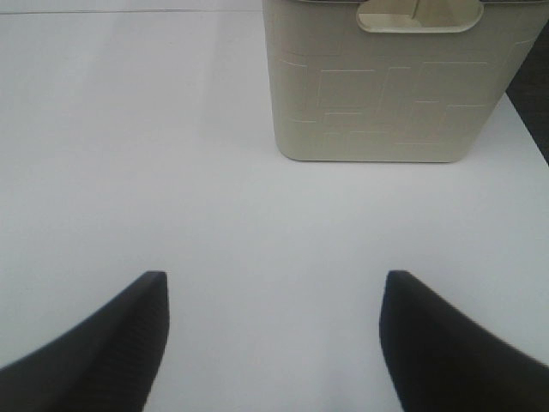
what depth is the beige bin at pixel 395,85 at
Answer in a sentence.
In camera coordinates, the beige bin at pixel 395,85 has a depth of 37.5 centimetres.
what depth is the spot at 408,342 at
Answer in a sentence.
In camera coordinates, the spot at 408,342 has a depth of 10.1 centimetres.
what depth is the spot at 173,190 at
Answer in a sentence.
In camera coordinates, the spot at 173,190 has a depth of 44.8 centimetres.
what depth is the spot at 298,69 at
Answer in a sentence.
In camera coordinates, the spot at 298,69 has a depth of 36.4 centimetres.
what depth is the spot at 282,336 at
Answer in a sentence.
In camera coordinates, the spot at 282,336 has a depth of 36.2 centimetres.
what depth is the spot at 430,14 at
Answer in a sentence.
In camera coordinates, the spot at 430,14 has a depth of 58.3 centimetres.
The beige bin at pixel 395,85 is how far from the spot at 458,346? Answer in a sentence.
The Euclidean distance from the spot at 458,346 to the beige bin at pixel 395,85 measures 32.6 centimetres.
